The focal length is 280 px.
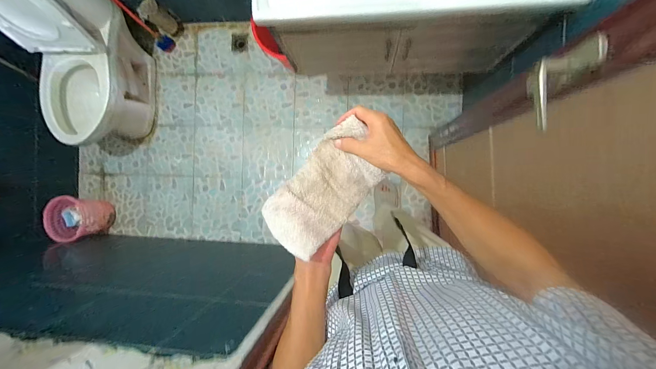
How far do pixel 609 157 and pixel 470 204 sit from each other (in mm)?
298

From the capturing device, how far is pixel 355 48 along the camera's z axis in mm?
1438

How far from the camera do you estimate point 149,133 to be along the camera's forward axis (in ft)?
5.378

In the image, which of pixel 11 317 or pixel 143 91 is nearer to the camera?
pixel 11 317

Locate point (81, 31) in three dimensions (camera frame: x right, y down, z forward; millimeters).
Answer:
(-1025, -639, 1157)

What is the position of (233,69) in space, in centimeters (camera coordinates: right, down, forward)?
(-54.0, -65.5, 158.3)

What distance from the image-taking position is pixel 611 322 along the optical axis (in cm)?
24.3

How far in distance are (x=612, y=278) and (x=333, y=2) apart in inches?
35.00

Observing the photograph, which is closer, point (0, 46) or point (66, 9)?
point (66, 9)

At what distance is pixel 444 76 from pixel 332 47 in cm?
59.7

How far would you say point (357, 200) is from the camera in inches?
18.94

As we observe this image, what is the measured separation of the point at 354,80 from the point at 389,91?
19.9 cm

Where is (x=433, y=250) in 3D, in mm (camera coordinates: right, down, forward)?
(243, 153, 640)

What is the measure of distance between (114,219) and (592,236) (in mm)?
2129

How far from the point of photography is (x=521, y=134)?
2.089 ft

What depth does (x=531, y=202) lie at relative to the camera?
645 mm

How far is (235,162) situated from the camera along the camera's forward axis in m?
1.597

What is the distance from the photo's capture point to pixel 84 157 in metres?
1.701

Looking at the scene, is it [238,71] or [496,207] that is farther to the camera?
[238,71]

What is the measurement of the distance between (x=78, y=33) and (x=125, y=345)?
1266 millimetres

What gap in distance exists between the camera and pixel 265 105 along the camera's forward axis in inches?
62.57

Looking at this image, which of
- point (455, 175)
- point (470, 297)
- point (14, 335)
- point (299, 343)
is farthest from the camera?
point (455, 175)

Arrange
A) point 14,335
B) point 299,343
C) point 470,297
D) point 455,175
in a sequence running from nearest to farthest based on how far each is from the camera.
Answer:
point 470,297, point 299,343, point 14,335, point 455,175
